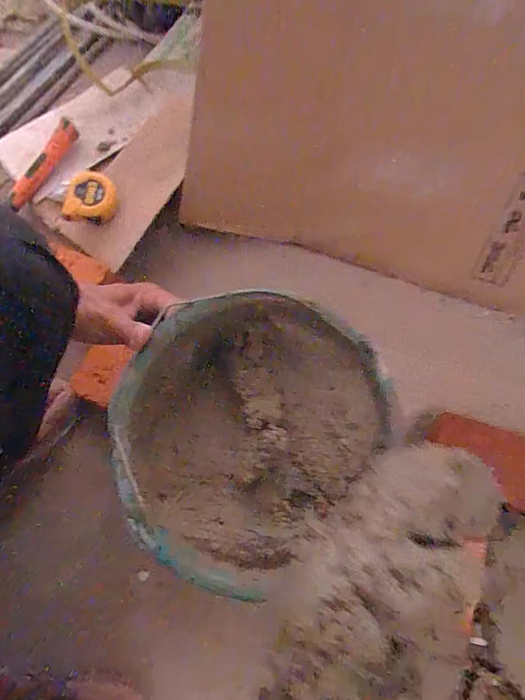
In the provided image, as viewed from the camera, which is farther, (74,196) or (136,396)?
(74,196)

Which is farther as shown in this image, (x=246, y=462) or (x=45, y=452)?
(x=246, y=462)

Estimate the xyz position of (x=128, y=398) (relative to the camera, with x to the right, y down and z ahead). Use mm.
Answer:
(-127, 46, 374)

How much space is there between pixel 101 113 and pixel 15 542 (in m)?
0.655

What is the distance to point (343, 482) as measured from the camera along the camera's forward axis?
384 mm

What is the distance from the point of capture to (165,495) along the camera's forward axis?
36.9 centimetres

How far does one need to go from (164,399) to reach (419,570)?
0.254 meters

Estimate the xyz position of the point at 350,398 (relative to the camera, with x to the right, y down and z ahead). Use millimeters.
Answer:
(89, 49, 399)

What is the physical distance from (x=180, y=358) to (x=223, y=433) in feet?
0.285

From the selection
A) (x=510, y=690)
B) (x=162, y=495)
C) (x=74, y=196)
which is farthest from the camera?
(x=74, y=196)

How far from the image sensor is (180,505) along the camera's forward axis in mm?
369

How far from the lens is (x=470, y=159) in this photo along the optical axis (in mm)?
490

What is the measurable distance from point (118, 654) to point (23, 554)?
249 millimetres

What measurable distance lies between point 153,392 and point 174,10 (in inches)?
25.51

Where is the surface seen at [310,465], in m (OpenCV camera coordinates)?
(0.048, 0.114, 0.390)

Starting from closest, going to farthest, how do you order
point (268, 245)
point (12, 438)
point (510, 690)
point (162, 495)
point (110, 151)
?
point (12, 438), point (162, 495), point (510, 690), point (268, 245), point (110, 151)

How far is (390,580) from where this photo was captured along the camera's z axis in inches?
8.81

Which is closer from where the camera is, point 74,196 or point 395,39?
point 395,39

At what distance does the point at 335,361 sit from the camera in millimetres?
397

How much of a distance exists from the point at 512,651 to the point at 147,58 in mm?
1022

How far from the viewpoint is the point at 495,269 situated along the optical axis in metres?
0.561

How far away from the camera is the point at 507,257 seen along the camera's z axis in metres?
0.553

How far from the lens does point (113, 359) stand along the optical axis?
36.8 centimetres
